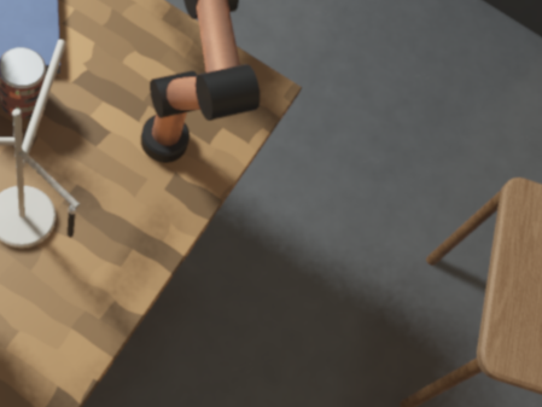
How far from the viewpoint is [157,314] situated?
2.111m

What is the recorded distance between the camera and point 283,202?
2296 mm

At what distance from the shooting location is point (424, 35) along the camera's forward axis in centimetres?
260.3

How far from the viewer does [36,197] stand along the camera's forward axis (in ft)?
4.777

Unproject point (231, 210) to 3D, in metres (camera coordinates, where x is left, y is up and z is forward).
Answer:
(0.098, -0.018, 2.255)

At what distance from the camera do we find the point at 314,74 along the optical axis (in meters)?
2.468

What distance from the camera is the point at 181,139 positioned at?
1.530 metres

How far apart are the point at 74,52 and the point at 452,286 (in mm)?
1172

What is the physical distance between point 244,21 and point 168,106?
115.9 cm

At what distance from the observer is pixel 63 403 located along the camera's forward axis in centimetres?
135.5

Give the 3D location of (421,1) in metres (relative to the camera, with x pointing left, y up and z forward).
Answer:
(-0.436, 0.583, 2.650)

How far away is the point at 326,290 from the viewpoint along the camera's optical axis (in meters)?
2.229

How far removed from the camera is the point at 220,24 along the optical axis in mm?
1263

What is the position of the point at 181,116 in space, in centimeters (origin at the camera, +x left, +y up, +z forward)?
(14.0, 13.6, 143.8)
